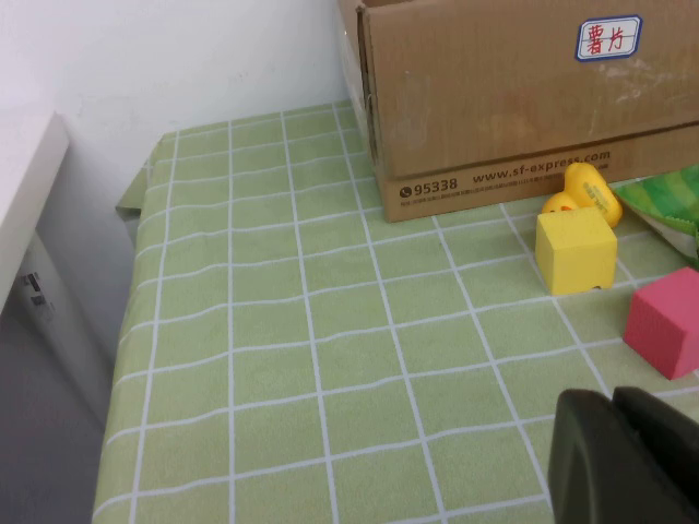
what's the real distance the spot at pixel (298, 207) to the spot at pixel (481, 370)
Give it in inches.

Approximately 8.1 inches

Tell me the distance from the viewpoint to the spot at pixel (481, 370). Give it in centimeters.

Approximately 37.2 centimeters

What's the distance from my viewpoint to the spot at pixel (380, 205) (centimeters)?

Approximately 50.0 centimeters

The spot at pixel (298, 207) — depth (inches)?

Approximately 20.1 inches

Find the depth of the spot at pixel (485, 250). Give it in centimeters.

Approximately 44.8 centimeters

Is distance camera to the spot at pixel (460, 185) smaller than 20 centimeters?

No

